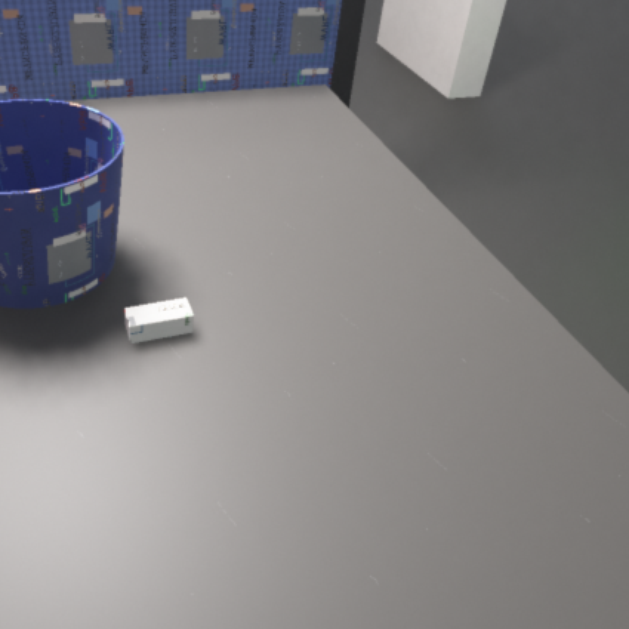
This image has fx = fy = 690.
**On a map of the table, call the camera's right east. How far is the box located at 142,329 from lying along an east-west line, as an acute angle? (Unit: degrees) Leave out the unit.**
23

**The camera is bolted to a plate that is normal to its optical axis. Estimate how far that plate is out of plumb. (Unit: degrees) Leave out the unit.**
40

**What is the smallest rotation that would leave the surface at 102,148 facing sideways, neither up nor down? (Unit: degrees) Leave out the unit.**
7

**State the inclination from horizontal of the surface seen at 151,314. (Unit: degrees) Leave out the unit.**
2

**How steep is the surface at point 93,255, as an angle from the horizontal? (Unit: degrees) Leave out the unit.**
83

